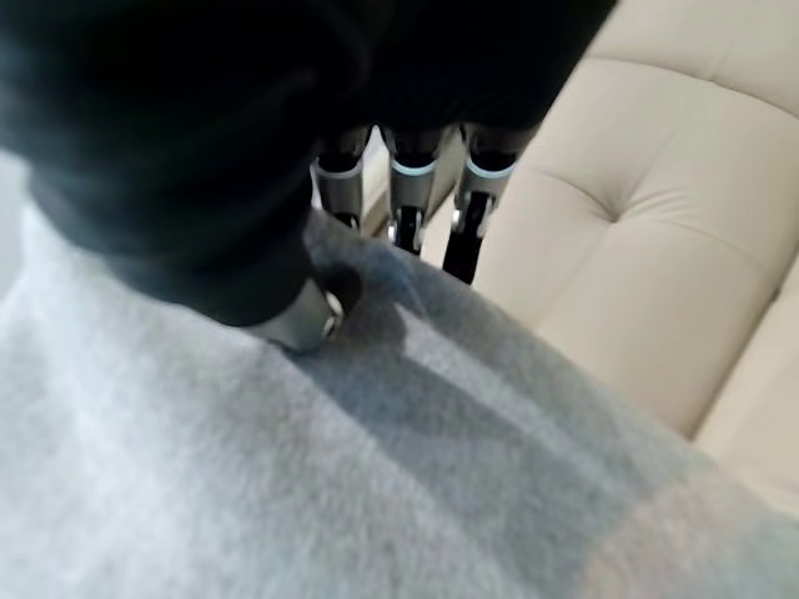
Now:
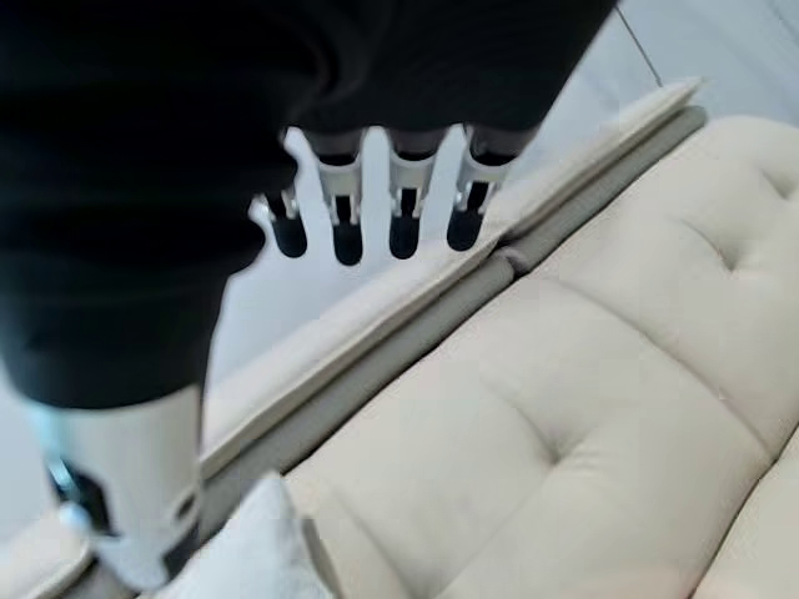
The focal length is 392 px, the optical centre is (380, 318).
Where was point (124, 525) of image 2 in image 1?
moved
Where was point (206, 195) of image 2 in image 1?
on the gripper
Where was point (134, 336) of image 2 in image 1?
on the gripper
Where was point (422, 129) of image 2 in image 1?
on the gripper
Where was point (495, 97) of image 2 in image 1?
on the gripper
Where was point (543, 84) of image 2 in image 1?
on the gripper
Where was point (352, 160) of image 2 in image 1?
on the gripper
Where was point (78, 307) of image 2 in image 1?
on the gripper
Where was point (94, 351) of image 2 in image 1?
on the gripper
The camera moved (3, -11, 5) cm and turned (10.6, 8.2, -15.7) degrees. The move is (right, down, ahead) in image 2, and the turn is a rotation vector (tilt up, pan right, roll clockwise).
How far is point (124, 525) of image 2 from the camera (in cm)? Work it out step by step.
Match in image 1: it moved, so can't triangulate
Estimated depth ~ 8.6 cm
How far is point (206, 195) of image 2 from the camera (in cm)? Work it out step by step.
Match in image 1: it moves with the camera, so can't triangulate
Estimated depth ~ 5.6 cm
